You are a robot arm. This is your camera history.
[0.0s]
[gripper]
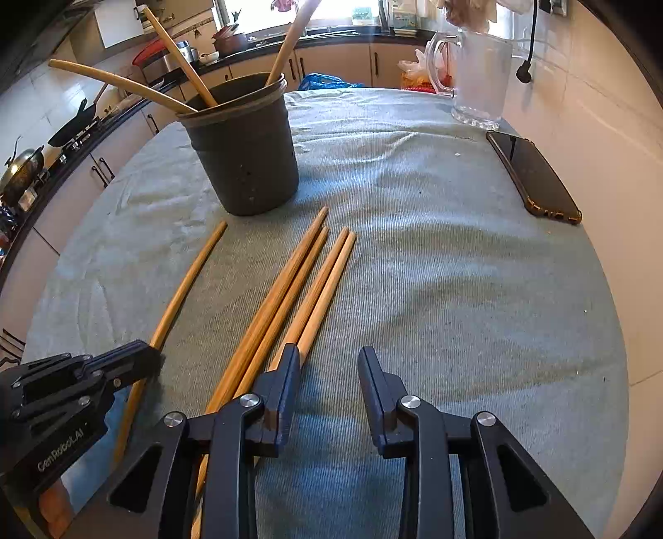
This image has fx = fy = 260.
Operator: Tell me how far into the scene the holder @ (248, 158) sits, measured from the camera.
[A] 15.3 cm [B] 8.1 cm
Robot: A
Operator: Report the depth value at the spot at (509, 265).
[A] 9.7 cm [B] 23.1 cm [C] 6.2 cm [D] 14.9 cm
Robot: D
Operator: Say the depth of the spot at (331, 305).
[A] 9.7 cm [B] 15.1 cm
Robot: B
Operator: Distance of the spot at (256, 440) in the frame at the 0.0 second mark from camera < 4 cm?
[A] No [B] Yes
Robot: A
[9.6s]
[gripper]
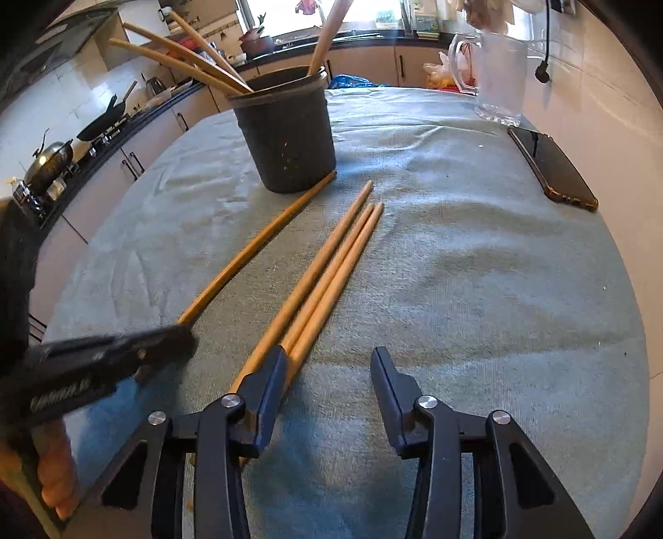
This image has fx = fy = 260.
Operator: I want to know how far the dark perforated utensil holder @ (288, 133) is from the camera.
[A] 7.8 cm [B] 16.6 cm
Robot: B
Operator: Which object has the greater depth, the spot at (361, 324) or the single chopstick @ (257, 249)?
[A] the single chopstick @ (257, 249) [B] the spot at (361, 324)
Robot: A
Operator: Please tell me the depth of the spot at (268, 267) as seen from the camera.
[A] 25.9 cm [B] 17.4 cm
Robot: B
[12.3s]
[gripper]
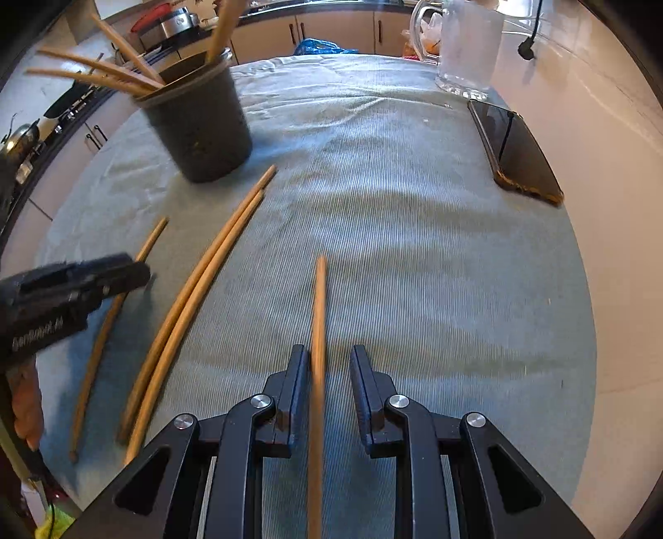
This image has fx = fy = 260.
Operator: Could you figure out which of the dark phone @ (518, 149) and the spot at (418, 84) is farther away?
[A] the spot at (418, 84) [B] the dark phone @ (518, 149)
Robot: A
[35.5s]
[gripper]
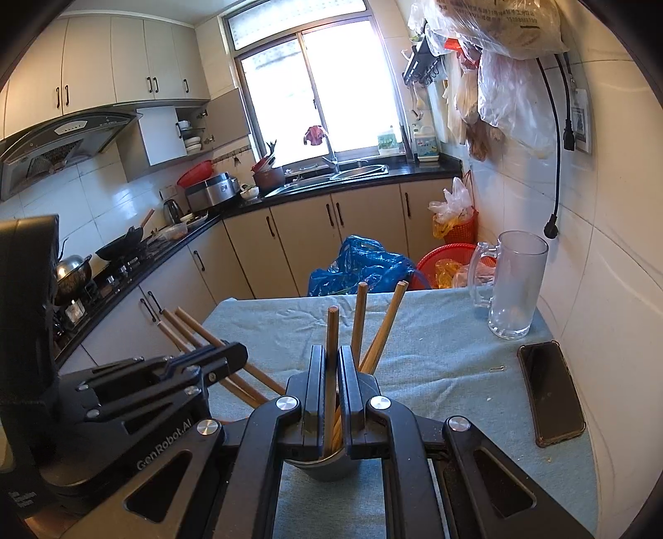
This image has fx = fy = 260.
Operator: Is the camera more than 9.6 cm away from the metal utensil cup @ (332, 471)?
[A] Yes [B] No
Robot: A
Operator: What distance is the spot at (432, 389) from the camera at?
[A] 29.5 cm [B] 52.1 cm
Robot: A
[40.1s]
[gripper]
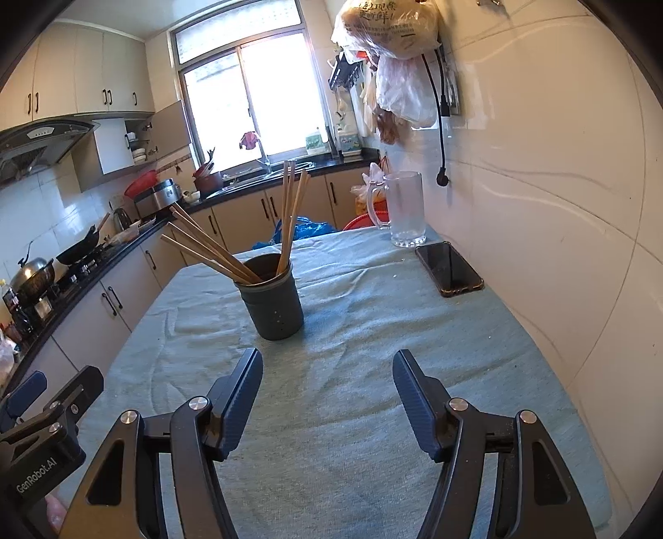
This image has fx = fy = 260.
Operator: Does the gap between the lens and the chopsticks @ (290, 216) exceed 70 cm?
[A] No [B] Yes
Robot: A
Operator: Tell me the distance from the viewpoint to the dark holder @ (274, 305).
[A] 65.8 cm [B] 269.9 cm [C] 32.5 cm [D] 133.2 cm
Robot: C
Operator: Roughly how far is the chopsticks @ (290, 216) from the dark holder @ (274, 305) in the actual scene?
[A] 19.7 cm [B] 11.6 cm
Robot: B
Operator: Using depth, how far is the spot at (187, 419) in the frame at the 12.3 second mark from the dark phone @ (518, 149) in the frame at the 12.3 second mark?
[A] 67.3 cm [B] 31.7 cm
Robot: B
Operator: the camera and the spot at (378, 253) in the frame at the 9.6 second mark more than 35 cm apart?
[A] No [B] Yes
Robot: A
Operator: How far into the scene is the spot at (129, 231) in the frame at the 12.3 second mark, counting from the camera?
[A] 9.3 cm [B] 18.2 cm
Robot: B
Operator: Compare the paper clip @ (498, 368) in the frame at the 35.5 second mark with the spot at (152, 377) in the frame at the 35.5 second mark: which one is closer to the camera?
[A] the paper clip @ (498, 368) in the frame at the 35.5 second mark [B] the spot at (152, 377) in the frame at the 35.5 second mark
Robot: B
